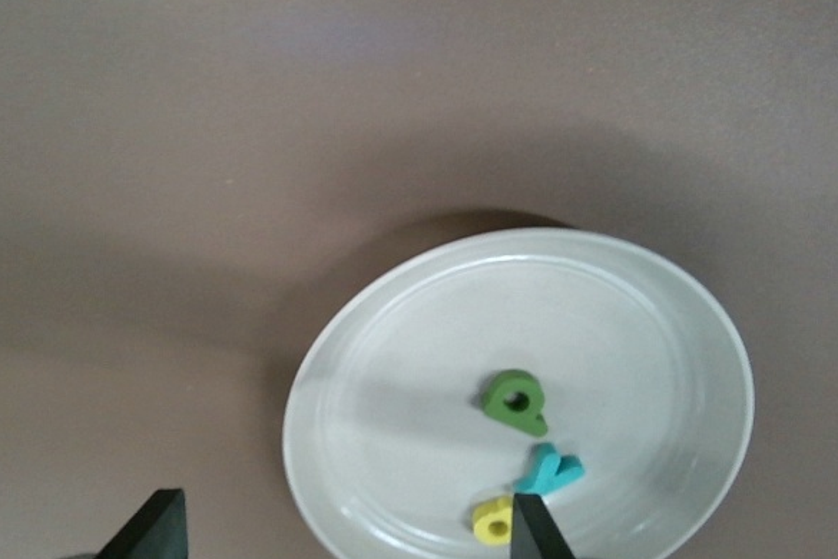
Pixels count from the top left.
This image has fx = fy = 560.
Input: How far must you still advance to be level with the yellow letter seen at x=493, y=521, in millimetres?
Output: 107
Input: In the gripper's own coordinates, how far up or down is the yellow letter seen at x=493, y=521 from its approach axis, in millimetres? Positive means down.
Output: 63
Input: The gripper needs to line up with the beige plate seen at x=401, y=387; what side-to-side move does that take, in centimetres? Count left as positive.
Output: -1.7
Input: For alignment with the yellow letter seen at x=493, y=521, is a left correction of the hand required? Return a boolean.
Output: False
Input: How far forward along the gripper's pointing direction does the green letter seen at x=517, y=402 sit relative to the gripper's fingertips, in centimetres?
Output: 8.4
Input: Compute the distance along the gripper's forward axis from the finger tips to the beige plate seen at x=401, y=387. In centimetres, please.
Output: 8.3
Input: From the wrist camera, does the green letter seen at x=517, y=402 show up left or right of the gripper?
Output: right
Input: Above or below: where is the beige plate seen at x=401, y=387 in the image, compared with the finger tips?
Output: Above
